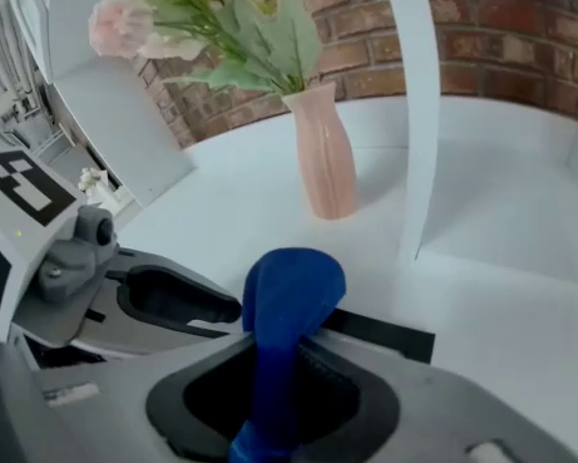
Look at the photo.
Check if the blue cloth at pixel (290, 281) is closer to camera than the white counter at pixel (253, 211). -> Yes
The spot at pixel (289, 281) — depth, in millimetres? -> Around 106 millimetres
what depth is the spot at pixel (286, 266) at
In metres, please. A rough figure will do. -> Around 0.11 metres
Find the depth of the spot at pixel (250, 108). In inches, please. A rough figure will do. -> Around 18 inches
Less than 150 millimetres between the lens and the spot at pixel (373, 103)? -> No
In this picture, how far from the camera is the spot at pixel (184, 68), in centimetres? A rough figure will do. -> Around 42 centimetres
